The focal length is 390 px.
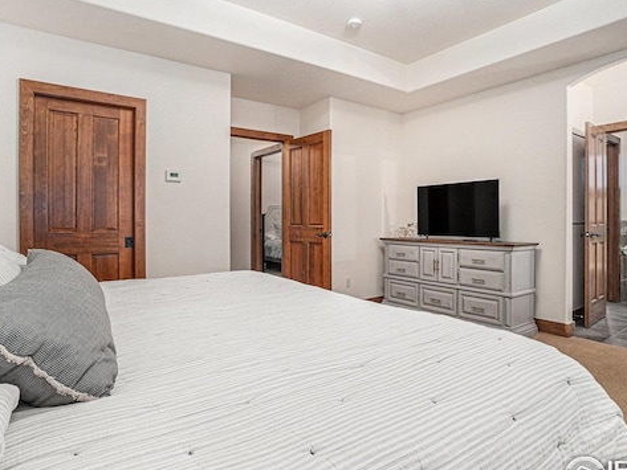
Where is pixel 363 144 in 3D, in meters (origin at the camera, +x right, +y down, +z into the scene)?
(0.62, -1.13, 4.89)

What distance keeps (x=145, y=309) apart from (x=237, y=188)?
5.23 meters

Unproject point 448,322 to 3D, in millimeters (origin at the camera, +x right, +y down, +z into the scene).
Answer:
(507, 330, 1471)

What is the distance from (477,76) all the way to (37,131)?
13.0ft

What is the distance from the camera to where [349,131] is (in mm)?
4738

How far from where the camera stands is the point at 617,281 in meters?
5.32

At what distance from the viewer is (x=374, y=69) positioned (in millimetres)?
4107

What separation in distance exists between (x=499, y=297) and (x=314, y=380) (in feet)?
10.9

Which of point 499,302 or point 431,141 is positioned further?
point 431,141

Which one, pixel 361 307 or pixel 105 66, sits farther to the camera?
pixel 105 66

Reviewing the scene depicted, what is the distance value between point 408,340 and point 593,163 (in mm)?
3976

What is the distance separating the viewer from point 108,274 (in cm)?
325

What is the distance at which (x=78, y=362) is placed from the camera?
0.82 metres

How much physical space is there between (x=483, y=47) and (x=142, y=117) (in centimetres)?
320

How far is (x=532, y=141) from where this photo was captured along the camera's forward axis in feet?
13.1

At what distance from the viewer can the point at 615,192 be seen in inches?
202

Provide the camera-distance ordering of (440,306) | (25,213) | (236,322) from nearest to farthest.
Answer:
1. (236,322)
2. (25,213)
3. (440,306)

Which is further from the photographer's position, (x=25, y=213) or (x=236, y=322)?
(x=25, y=213)

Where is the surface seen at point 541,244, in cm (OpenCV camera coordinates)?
(228, 9, 395)

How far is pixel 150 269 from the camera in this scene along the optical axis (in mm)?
3414

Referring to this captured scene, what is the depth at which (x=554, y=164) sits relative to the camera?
151 inches

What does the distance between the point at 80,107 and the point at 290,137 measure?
247 centimetres

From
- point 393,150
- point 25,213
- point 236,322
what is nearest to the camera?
point 236,322
